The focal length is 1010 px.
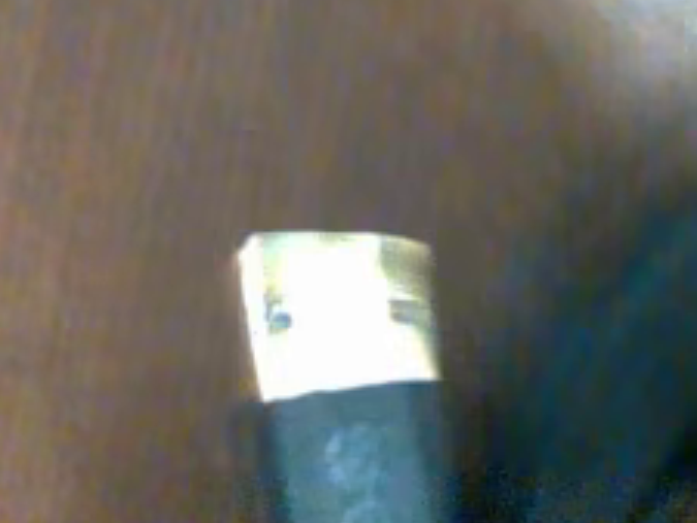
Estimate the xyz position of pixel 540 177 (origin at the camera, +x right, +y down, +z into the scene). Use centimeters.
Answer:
(2.2, -0.9, 11.3)

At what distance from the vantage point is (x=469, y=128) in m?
0.12

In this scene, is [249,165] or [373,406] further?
[249,165]

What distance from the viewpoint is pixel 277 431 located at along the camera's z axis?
8.9cm

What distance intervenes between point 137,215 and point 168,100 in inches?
0.55

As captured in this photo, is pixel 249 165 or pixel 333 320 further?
pixel 249 165

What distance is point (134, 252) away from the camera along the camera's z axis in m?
0.12

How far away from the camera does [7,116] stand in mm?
125

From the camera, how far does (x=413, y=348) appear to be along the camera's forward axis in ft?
0.31

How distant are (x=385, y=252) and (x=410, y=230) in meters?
0.01

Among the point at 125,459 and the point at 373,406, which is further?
the point at 125,459

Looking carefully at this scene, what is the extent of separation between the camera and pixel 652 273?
105 mm

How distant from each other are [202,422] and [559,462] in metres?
0.04

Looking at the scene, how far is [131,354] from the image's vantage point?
117mm

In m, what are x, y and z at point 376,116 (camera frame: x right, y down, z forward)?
(0.004, -0.017, 0.118)

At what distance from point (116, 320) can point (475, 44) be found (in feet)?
0.17

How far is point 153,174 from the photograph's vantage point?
0.397 feet

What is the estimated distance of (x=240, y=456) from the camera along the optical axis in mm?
113

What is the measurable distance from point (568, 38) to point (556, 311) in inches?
1.27

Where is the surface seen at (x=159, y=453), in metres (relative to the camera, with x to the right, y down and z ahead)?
(-0.020, 0.021, 0.115)
